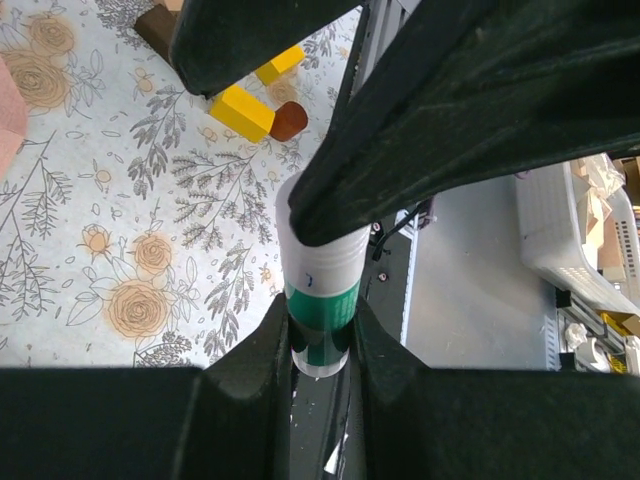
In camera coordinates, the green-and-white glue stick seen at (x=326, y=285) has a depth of 9.7 cm.
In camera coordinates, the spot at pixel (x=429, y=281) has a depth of 52.0 cm.
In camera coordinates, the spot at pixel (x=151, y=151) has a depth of 33.8 cm.
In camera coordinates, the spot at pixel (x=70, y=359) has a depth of 26.9 cm.
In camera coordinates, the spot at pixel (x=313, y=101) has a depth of 47.3 cm.
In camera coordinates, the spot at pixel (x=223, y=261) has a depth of 35.4 cm.
